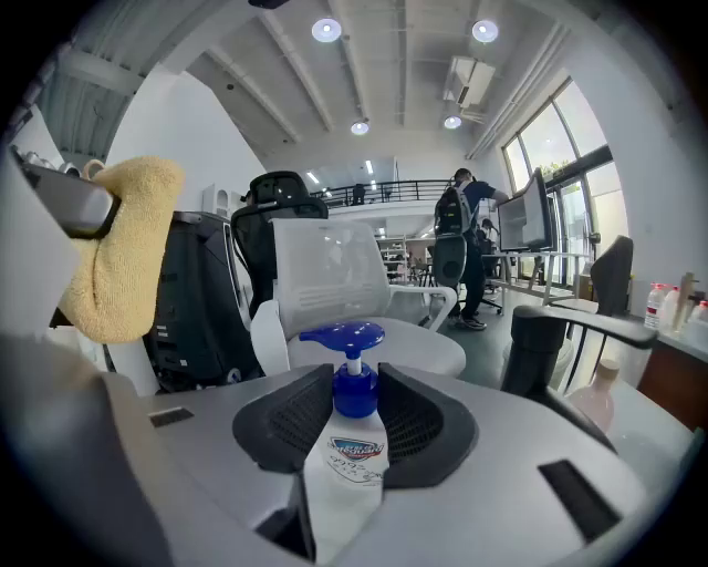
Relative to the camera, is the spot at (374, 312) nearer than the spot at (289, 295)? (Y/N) N
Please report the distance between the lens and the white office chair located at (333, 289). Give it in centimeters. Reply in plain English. Depth: 65.1 cm.
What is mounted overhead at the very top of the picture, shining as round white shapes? Ceiling lights
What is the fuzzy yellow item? It is a yellow cloth towel.
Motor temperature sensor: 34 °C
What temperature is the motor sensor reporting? The motor temperature sensor reports 34 °C.
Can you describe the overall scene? This is a fisheye view of a bright, high-ceilinged indoor workspace with office chairs, tall windows and an upper level with a railing. A gripper in the foreground holds a bottle with a pump top, and a person wearing a backpack stands further back.
